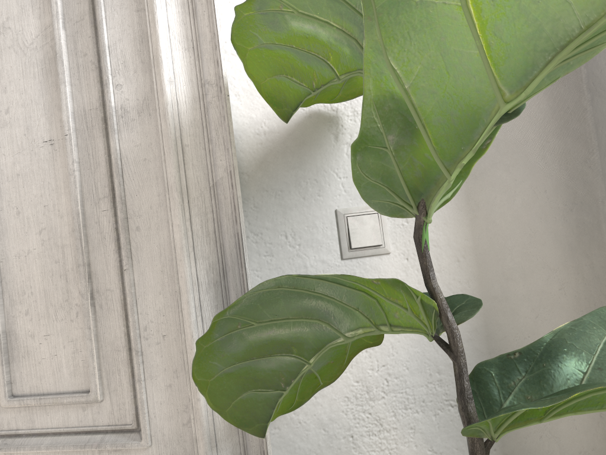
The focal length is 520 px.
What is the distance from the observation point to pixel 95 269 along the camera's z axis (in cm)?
86

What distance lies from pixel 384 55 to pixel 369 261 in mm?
472

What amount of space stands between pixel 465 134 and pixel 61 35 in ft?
2.47

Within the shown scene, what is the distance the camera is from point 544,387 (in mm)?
449

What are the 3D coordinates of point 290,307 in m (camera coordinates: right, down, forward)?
(-0.01, 0.08, 0.59)

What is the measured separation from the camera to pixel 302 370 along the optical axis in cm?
62

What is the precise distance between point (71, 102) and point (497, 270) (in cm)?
76

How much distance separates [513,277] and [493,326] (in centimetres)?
9

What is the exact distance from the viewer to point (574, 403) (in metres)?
0.41

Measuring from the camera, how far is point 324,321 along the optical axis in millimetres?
575

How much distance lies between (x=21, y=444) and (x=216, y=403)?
43 cm

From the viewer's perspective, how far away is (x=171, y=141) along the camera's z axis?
2.58 feet

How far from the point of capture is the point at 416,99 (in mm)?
416

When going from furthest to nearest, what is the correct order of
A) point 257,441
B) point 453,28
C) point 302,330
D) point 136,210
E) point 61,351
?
1. point 61,351
2. point 136,210
3. point 257,441
4. point 302,330
5. point 453,28

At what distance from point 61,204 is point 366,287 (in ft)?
1.98

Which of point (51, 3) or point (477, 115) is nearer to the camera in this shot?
point (477, 115)

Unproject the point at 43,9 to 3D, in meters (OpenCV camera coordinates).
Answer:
(-0.44, -0.38, 0.90)

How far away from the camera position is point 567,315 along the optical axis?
0.88 meters

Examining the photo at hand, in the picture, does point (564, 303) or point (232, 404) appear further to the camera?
point (564, 303)

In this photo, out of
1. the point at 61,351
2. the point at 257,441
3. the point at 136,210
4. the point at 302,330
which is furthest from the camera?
the point at 61,351

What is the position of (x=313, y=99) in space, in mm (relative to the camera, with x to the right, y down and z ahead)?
(17, -202, 803)

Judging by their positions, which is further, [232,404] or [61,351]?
[61,351]

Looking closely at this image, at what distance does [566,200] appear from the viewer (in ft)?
2.92
